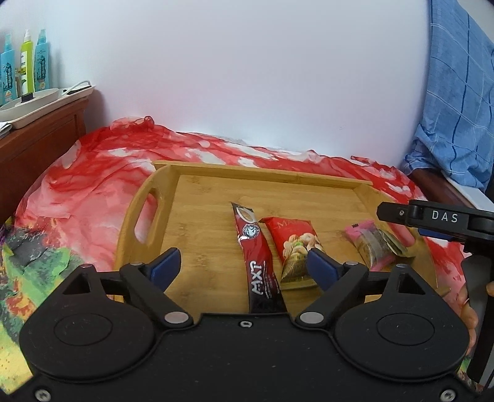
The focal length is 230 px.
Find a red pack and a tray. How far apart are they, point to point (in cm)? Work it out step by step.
Red pack: pixel (294, 236), depth ≈ 21.2 cm
Tray: pixel (193, 219), depth ≈ 26.4 cm
Gap in the image plane ≈ 10.7 cm
Depth gap = 26.4 - 21.2 = 5.2 cm
Straight-line distance = √(gap in the image plane² + depth gap²) = √(10.7² + 5.2²) = 11.9 cm
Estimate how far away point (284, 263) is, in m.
0.20
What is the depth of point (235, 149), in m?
0.50
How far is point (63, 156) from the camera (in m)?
0.38
